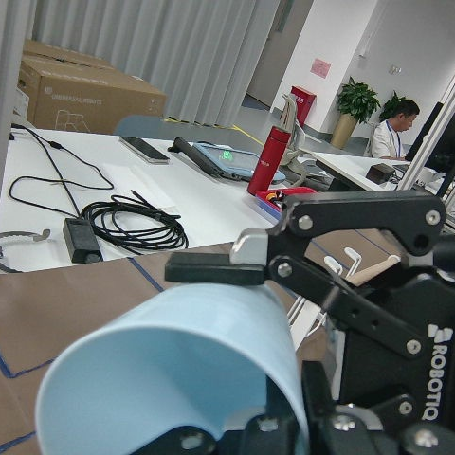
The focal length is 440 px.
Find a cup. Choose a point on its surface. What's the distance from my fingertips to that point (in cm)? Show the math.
Where the fingertips would meet: pixel (300, 386), depth ≈ 16.0 cm
Cup: pixel (179, 360), depth ≈ 18.1 cm
Ahead = object depth - fingertip depth = 18.1 - 16.0 = 2.1 cm
Right of the fingertips ≈ -4.8 cm
Down from the fingertips ≈ -0.3 cm
Total distance = sqrt(ahead^2 + right^2 + down^2) = sqrt(2.1^2 + (-4.8)^2 + (-0.3)^2) = 5.2 cm
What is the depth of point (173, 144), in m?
1.46
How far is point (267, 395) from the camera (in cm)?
13.2
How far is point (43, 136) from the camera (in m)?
1.17
